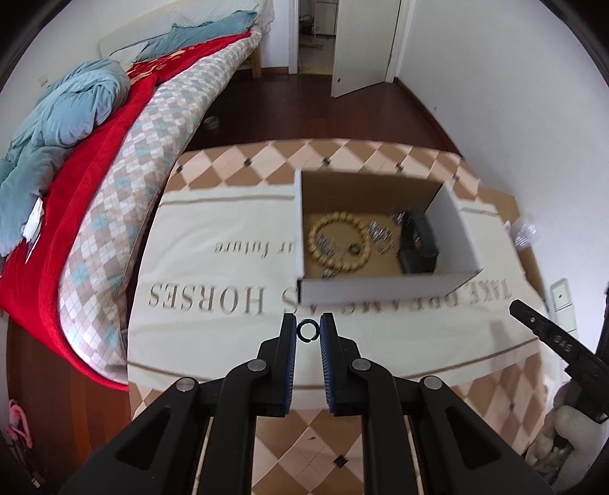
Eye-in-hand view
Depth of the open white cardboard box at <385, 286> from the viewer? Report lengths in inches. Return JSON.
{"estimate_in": 7.6}
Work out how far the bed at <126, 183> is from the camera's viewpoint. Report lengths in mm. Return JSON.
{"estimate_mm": 307}
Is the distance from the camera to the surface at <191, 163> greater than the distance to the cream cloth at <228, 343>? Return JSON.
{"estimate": true}
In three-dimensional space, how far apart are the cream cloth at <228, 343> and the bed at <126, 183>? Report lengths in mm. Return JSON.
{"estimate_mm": 339}
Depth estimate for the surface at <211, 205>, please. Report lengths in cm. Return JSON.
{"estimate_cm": 29.3}
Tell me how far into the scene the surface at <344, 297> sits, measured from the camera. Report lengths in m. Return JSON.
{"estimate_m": 0.215}
